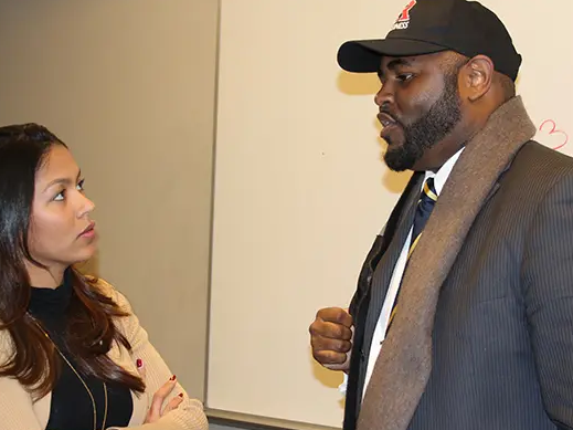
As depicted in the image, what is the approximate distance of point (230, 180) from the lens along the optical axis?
2873 mm

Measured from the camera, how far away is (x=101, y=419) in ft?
5.61

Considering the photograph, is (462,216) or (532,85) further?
(532,85)

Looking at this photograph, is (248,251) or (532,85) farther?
(248,251)

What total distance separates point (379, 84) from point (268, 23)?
47 centimetres

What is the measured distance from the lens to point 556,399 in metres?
1.16

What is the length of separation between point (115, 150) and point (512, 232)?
7.23ft

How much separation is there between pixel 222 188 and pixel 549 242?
1.81 meters

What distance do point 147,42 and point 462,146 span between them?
1882mm

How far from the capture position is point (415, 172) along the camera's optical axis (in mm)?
1747

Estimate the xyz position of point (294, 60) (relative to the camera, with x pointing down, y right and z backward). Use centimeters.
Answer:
(-48, 2, -272)

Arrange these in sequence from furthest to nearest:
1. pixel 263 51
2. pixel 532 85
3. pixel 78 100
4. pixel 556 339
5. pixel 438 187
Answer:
1. pixel 78 100
2. pixel 263 51
3. pixel 532 85
4. pixel 438 187
5. pixel 556 339

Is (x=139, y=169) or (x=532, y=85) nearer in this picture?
(x=532, y=85)

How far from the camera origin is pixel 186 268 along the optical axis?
2.99 m

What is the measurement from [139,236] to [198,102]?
0.53 metres

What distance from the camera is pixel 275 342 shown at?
108 inches

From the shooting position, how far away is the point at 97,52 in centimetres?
330

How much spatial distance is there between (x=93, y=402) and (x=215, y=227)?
1.26 metres

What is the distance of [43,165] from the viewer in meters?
1.75

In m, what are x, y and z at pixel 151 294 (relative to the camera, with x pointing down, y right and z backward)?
(0.28, -0.48, -3.09)

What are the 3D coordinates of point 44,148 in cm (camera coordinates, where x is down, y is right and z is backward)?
(-13, -49, -177)

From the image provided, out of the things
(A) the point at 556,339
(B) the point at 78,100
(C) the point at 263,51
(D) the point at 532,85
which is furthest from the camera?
(B) the point at 78,100

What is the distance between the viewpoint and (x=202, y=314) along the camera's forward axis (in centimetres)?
294
